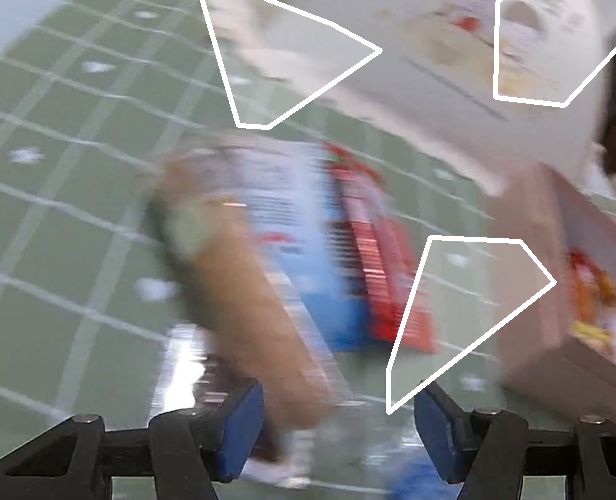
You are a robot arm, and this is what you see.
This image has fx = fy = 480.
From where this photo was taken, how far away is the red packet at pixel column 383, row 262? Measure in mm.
268 millimeters
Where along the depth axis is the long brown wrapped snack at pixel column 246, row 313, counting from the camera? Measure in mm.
200 millimeters
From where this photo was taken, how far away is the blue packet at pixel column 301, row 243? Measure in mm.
262 millimeters
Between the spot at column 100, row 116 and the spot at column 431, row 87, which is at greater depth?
the spot at column 431, row 87
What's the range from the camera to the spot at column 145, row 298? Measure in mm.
215 millimeters
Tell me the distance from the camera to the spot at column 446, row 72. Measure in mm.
413 millimeters
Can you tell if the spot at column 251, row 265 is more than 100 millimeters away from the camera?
yes
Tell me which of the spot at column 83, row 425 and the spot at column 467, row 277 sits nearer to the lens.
the spot at column 83, row 425
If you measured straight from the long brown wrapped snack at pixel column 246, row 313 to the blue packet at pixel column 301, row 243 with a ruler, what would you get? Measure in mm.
72 millimeters
